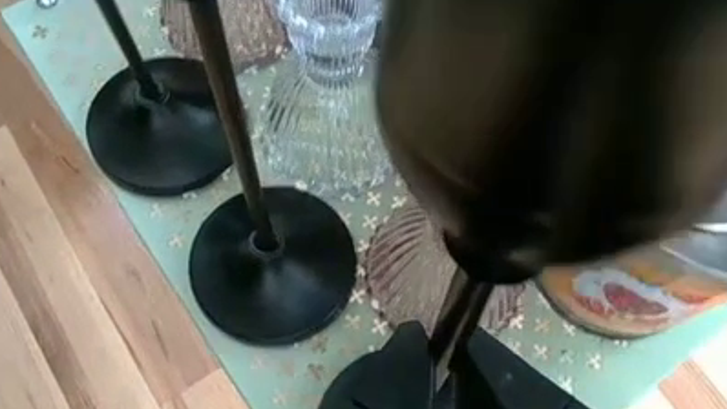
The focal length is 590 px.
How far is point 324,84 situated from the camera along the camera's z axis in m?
0.23

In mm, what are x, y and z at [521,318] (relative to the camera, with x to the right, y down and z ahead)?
(66, 48, 241)

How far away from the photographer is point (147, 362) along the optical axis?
364 millimetres

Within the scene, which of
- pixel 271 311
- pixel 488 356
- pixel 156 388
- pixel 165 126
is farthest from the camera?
pixel 156 388

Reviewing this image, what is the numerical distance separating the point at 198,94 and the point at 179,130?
0.062 ft

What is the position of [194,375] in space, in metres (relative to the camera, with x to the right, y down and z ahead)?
(-0.104, 0.105, 0.362)

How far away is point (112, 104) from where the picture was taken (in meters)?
0.26

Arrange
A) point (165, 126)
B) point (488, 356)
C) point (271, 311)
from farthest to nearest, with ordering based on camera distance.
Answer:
point (165, 126) > point (271, 311) > point (488, 356)

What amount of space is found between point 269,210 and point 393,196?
0.06 metres

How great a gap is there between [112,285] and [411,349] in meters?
0.34

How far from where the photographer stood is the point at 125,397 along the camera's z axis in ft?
1.17

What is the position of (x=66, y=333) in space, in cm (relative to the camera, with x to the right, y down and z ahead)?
(-18.4, 8.0, 37.0)

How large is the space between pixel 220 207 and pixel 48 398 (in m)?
0.20

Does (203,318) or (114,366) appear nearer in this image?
(203,318)

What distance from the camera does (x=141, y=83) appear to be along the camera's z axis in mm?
238

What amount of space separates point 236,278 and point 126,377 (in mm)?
179

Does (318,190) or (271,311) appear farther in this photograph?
(318,190)

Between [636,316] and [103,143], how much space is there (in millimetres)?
222

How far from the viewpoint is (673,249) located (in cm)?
16.5

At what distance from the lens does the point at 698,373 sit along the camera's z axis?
0.37 metres

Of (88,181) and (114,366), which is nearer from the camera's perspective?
(114,366)

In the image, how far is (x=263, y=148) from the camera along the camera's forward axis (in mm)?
268

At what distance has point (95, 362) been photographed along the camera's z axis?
36.4 cm
